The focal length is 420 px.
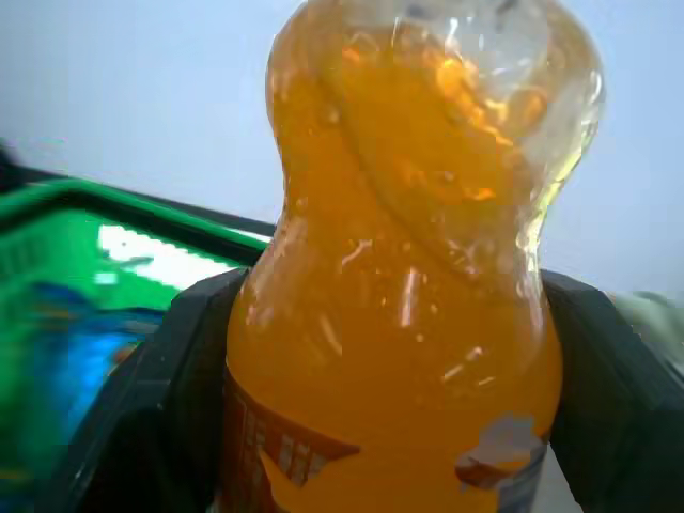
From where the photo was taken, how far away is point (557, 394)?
6.8 centimetres

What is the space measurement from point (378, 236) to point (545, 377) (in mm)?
35

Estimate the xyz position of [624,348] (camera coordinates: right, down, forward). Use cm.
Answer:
(4.4, 1.4, 6.4)

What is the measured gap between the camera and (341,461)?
0.059 meters

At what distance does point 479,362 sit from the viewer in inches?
2.47

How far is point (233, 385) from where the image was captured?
6.7 cm

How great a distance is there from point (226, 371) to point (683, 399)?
0.067 m

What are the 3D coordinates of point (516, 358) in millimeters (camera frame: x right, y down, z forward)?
(27, 16, 65)

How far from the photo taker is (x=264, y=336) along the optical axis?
0.216 feet

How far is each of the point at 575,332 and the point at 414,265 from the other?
31 millimetres

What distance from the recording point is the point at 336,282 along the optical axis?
6.6 cm

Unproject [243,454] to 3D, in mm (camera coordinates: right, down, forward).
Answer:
(-15, 31, 66)

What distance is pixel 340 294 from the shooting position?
0.216 feet

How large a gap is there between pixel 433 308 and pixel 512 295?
0.014 metres

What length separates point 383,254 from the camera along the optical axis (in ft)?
0.216

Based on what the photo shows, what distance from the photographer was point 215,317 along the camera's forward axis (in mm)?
72
